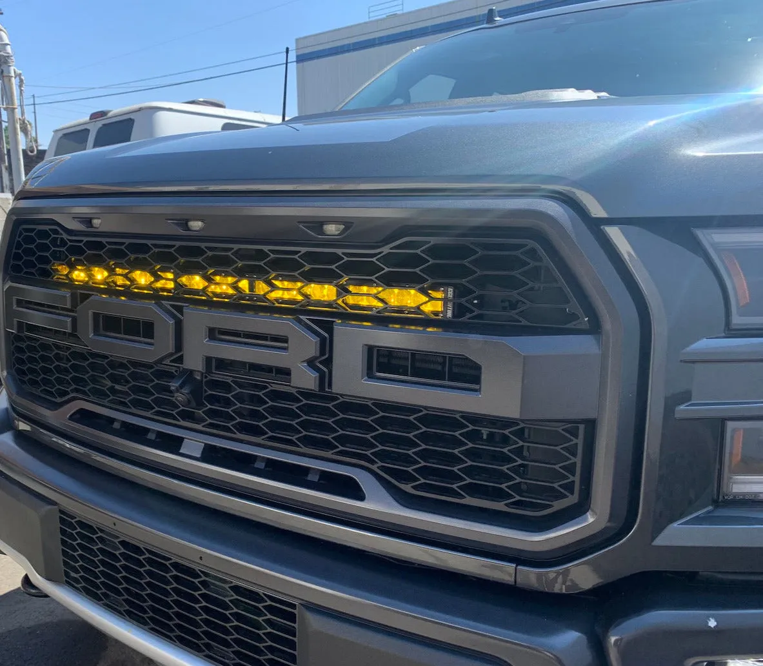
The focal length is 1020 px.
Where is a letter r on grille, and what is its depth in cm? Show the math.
Pixel: (251, 350)
Opposite edges: (183, 331), (319, 355)
Span in the image = √((319 − 183)² + (355 − 331)²) = 138 px
Physical span ≈ 21.0 cm
Depth = focal length × physical span ÷ span in the image = 1020 × 21.0 ÷ 138 = 155.2 cm
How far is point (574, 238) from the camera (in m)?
1.317
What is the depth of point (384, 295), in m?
1.477
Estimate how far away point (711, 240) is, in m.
1.308
